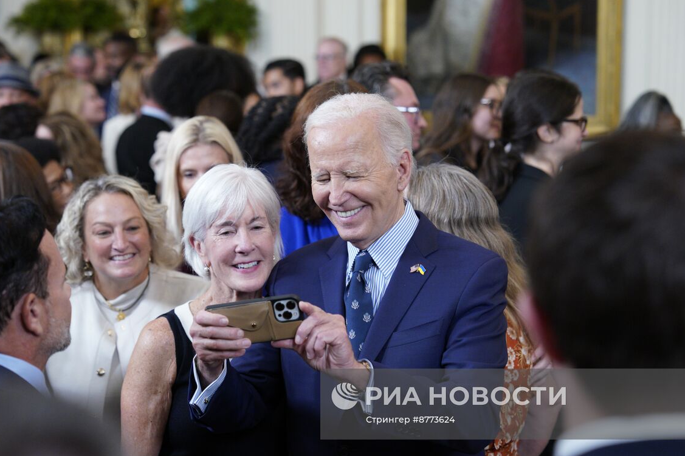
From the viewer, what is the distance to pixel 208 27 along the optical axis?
1086cm

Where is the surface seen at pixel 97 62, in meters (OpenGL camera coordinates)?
(-2.90, 1.96, -10.49)

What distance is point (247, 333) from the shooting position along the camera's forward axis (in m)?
2.08

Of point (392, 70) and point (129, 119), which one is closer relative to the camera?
point (392, 70)

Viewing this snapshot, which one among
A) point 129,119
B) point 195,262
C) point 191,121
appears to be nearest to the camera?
point 195,262

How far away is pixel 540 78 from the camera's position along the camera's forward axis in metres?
4.47

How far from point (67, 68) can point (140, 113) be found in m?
3.70

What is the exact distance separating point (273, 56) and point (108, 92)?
220 cm

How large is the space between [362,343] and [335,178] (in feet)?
1.50

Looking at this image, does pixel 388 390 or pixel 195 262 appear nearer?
pixel 388 390

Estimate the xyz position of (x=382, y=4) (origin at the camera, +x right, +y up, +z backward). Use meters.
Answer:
(0.45, 2.53, -10.10)

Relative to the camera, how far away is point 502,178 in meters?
4.32

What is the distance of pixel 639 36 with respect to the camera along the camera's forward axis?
8824 mm

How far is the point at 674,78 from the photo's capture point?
337 inches

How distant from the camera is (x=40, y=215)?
8.08ft

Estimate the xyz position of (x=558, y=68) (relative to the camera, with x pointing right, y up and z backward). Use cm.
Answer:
(222, 165, -926)

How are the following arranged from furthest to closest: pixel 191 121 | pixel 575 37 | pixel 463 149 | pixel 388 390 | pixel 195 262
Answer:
pixel 575 37, pixel 463 149, pixel 191 121, pixel 195 262, pixel 388 390

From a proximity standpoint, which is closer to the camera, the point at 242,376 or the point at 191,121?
the point at 242,376

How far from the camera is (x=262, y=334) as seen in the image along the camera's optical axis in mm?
2067

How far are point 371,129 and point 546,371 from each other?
3.68ft

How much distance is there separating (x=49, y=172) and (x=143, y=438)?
94.9 inches

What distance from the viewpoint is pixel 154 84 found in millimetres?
5407

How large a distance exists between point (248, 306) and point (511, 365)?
1046 millimetres
